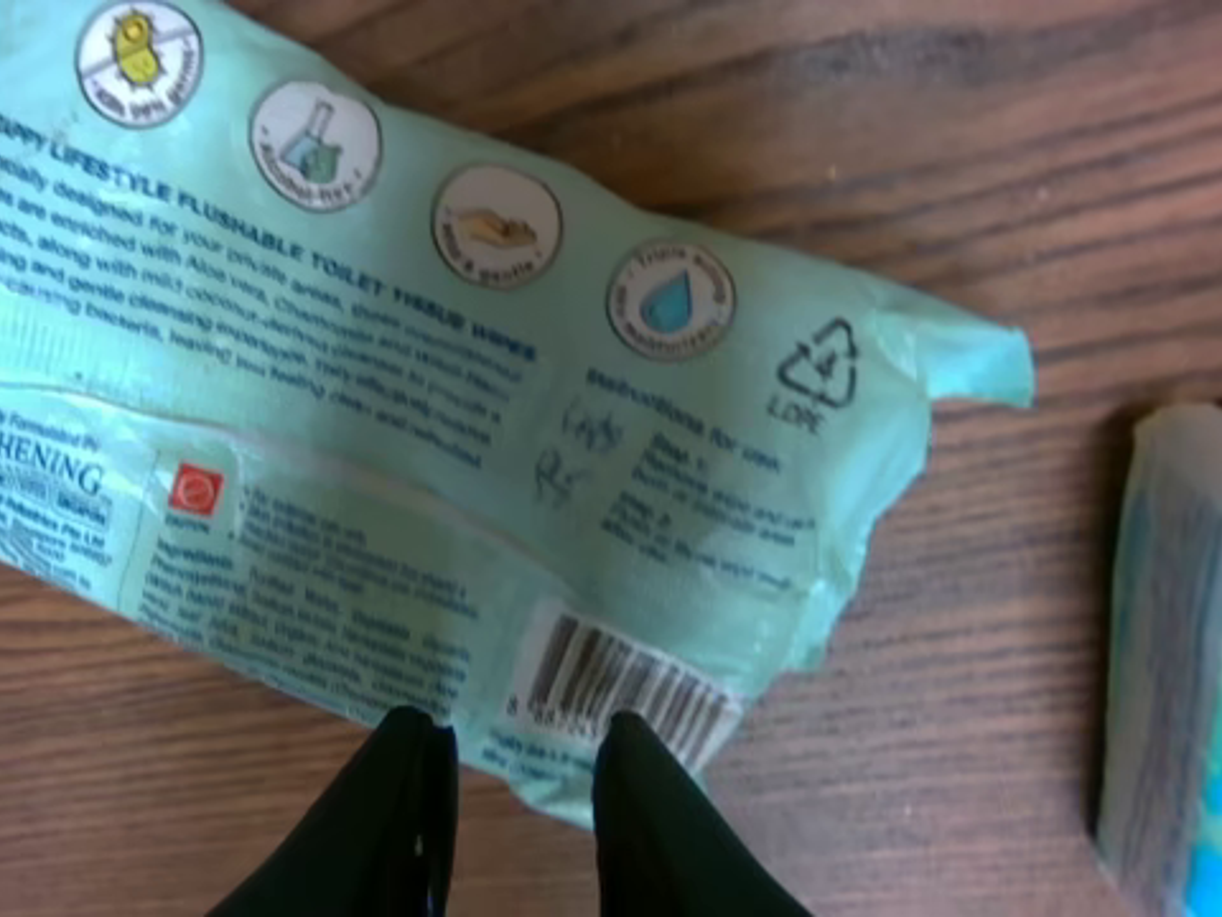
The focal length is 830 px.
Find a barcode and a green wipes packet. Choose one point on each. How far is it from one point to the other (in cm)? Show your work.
Barcode: pixel (591, 673), depth ≈ 10.6 cm
Green wipes packet: pixel (454, 434), depth ≈ 9.8 cm
Difference in the image plane ≈ 3.5 cm
Depth difference = 10.6 − 9.8 = 0.8 cm
Distance = √(difference in the image plane² + depth difference²) = √(3.5² + 0.8²) = 3.6 cm
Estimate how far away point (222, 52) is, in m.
0.088
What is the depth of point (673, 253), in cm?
9.0
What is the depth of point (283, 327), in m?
0.096
